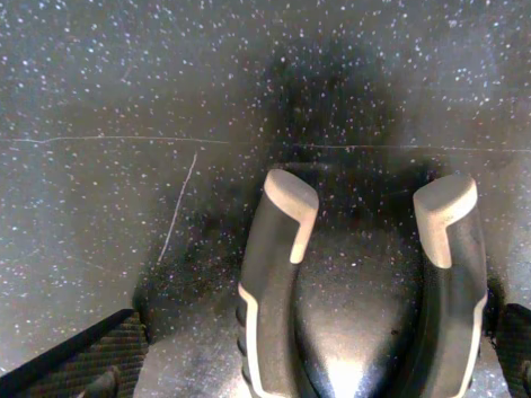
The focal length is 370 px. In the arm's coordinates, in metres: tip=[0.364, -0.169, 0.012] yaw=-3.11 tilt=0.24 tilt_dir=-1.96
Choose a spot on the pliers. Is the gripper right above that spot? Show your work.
Pliers: at (280, 273)
Where the gripper would land: (311, 328)
Offset right in the picture: about -0.007 m
Offset up in the picture: about 0.023 m
Picture right, in the arm's axes = (cos(yaw), sin(yaw)) = (cos(-3.11), sin(-3.11)) = (-1.000, -0.032)
Picture up, in the arm's axes = (-sin(yaw), cos(yaw)) = (0.032, -1.000)
Move = offset right * picture right + offset up * picture up = -0.007 * (-1.000, -0.032) + 0.023 * (0.032, -1.000) = (0.008, -0.023) m
New position = tip + move = (0.364, -0.169) + (0.008, -0.023) = (0.372, -0.192) m
Distance to move = sqrt(0.008^2 + (-0.023)^2) = 0.024 m
Lined up (within 0.02 m)? 0.024 >= 0.02, so no
